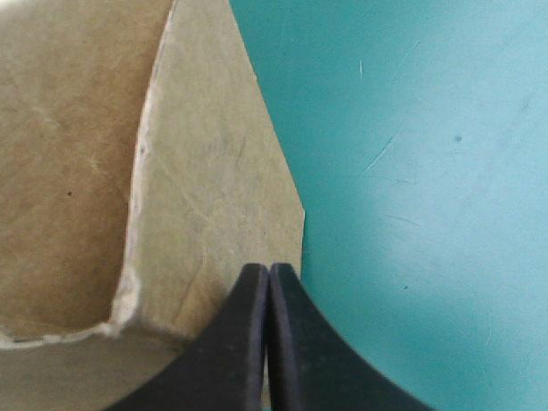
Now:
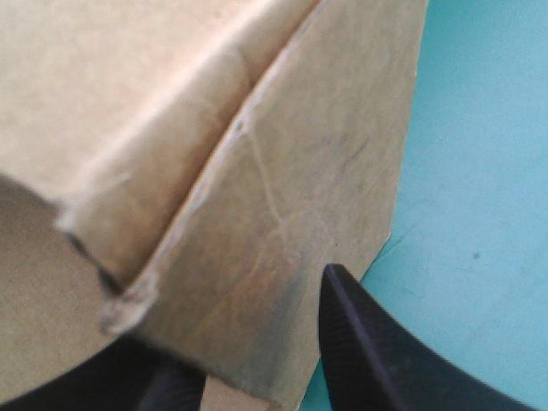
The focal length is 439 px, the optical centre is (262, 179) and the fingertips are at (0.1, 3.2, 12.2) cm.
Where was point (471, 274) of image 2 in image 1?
[456, 154]
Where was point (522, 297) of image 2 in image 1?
[504, 164]
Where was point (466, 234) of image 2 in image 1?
[447, 121]
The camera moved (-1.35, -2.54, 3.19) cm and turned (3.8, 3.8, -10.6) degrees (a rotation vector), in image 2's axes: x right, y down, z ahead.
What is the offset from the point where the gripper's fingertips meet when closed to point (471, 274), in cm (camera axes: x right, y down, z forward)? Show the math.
In image 1: (456, 154)
Lens distortion: small
With the camera's turn undone = (456, 154) rotated by (-3.8, -3.8, 10.6) degrees = (421, 216)
Shift in y = 216 - 274 = -58 px
Pixels from centre = 216 - 179 = 37 px
Depth = (focal length * move down - pixels from centre * move ahead) / shift = (439 * (-2.54) - 37 * 3.19) / (-58) = (-1115.06 - 118.03) / (-58) = -1233.09 / (-58) = 21.3 cm
Right of the camera = (x - centre x) * depth / focal length = (471 - 262) * 21.3 / 439 = 10.1 cm
Down from the camera = (y - centre y) * depth / focal length = (274 - 179) * 21.3 / 439 = 4.6 cm
Offset = (right, down, depth) - fingertips = (10.1, 4.6, 21.3) - (0.1, 3.2, 12.2) = (10.0, 1.4, 9.1) cm
Between the fingers? no
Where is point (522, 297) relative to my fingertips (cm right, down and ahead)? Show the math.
In image 1: (504, 164)
Lens distortion: small
With the camera's turn undone = (504, 164) rotated by (-3.8, -3.8, 10.6) degrees = (464, 234)
Shift in y = 234 - 297 = -63 px
Pixels from centre = 234 - 179 = 55 px
Depth = (focal length * move down - pixels from centre * move ahead) / shift = (439 * (-2.54) - 55 * 3.19) / (-63) = (-1115.06 - 175.45) / (-63) = -1290.51 / (-63) = 20.5 cm
Right of the camera ≈ 11.9 cm
Down from the camera ≈ 5.5 cm
Offset = (right, down, depth) - fingertips = (11.9, 5.5, 20.5) - (0.1, 3.2, 12.2) = (11.8, 2.3, 8.3) cm
Between the fingers? no
